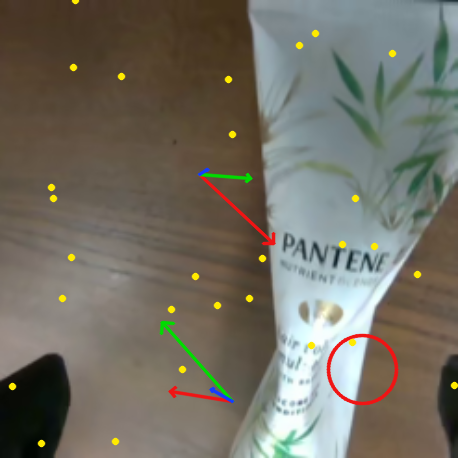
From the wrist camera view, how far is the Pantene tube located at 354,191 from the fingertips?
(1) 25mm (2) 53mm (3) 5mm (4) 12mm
(2) 53mm
